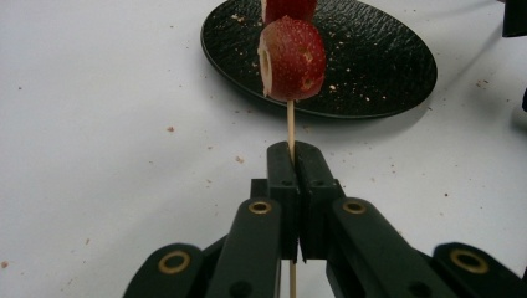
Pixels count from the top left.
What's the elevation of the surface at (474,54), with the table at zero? roughly 0 millimeters
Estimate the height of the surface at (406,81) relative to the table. roughly 16 millimeters
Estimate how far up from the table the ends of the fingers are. roughly 52 millimeters
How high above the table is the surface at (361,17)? roughly 17 millimeters
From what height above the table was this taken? roughly 144 millimeters
